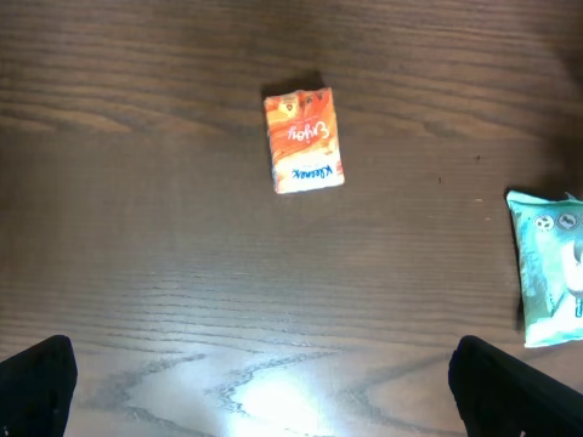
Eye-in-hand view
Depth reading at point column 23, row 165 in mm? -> 299
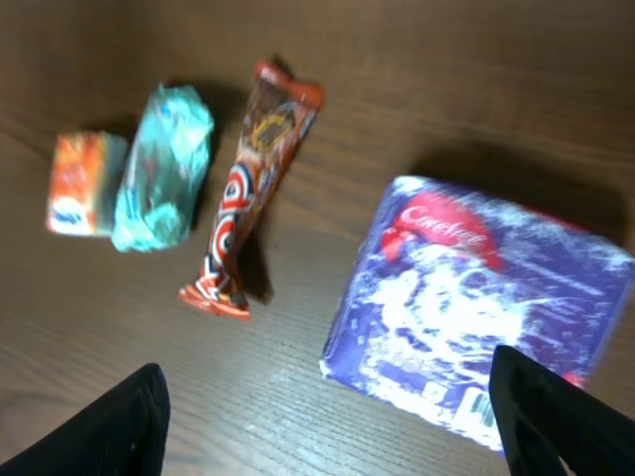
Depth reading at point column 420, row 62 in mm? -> 277
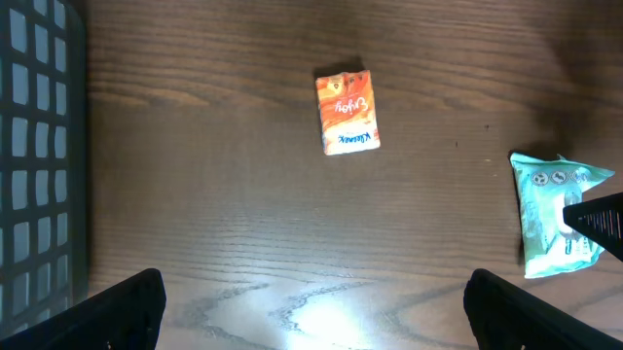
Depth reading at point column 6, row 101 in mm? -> 204
